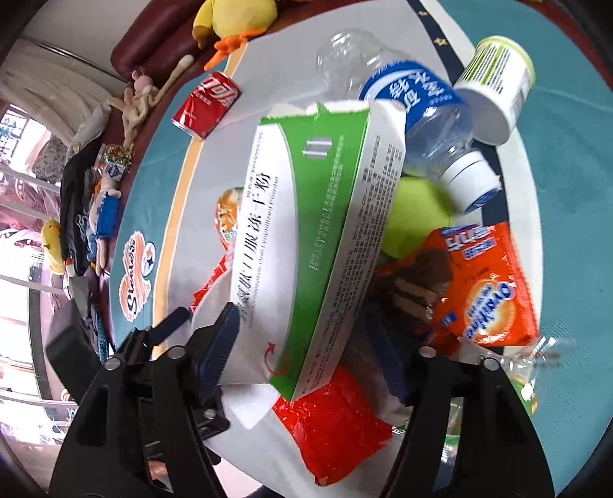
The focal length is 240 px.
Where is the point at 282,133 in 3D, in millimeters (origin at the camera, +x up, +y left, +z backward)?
(47, 8, -90)

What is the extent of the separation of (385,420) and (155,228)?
0.383 m

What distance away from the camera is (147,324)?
0.295 m

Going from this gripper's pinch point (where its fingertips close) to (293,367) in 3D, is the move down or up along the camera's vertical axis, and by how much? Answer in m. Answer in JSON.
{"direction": "down", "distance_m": 0.021}

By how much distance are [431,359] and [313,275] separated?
0.177 feet

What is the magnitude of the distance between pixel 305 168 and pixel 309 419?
147 millimetres

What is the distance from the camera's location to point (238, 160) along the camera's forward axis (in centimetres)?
23.9

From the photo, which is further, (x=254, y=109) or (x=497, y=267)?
(x=254, y=109)

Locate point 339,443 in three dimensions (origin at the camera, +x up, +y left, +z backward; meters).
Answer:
(-0.121, -0.023, -0.107)

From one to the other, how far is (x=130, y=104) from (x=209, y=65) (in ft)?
1.720

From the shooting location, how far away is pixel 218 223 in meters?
0.196

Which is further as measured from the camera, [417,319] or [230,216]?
[230,216]

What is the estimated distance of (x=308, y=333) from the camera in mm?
94

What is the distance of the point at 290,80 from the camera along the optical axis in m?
0.232

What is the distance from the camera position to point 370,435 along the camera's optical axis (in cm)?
10.1

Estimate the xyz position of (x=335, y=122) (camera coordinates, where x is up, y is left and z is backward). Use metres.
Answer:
(0.045, -0.012, -0.077)

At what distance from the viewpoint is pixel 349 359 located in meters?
0.125

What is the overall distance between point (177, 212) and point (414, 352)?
312 mm

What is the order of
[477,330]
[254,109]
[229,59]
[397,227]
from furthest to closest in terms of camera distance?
1. [229,59]
2. [254,109]
3. [397,227]
4. [477,330]

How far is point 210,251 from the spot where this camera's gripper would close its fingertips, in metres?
0.143

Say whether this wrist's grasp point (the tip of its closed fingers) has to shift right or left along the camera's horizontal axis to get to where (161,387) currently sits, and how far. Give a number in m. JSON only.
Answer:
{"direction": "left", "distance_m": 0.044}

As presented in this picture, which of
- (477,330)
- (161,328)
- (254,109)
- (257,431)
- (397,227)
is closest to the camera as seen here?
(477,330)

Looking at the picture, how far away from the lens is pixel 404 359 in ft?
0.228

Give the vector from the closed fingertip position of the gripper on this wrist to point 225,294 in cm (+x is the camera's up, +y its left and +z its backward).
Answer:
(0.7, 4.9, -1.0)

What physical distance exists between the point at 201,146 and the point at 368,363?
0.329 meters

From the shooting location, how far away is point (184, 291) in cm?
24.2

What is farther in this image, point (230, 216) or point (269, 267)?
point (230, 216)
